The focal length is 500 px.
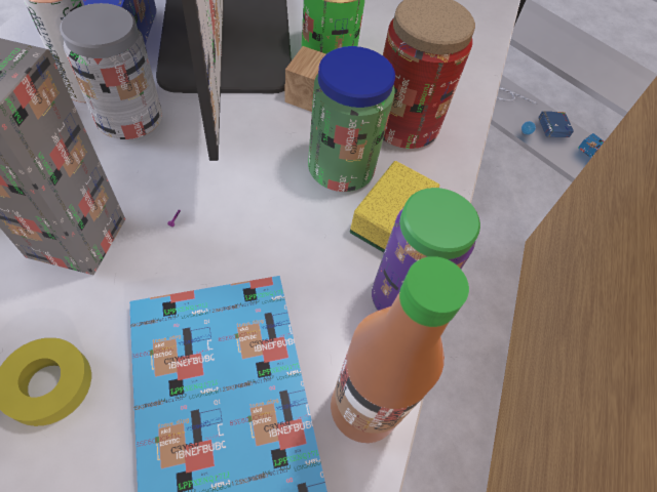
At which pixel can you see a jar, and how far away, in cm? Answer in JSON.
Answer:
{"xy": [425, 236], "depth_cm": 36.1}

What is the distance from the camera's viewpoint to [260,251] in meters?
0.503

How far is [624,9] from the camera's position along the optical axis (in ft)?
6.390

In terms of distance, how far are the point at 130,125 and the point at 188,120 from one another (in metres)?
0.070

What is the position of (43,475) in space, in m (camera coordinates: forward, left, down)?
(0.381, 0.219, 0.177)

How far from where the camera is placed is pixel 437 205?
378mm

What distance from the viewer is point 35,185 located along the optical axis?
358 millimetres

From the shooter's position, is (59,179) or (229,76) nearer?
(59,179)

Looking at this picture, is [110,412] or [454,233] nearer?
[454,233]

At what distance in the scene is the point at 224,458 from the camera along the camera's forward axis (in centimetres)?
38.6

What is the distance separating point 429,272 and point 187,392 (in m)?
0.263

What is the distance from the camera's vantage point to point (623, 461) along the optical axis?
58.1cm

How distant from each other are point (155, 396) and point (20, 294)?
0.170 meters

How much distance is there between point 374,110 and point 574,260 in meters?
0.657

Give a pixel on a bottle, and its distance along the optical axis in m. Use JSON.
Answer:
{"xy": [397, 352], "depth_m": 0.274}

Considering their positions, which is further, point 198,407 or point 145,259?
point 145,259

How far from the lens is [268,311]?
1.495 feet

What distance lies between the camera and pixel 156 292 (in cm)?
47.0

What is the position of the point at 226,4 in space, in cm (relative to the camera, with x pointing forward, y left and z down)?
(70.1, 14.5, -34.2)
